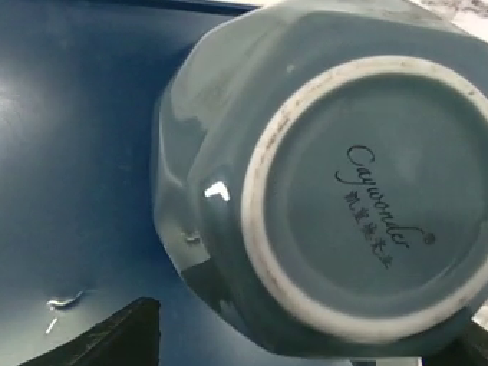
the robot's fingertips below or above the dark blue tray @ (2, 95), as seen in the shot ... below
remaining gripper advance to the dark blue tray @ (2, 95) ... 6.6 centimetres
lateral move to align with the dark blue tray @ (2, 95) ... 9.0 centimetres left
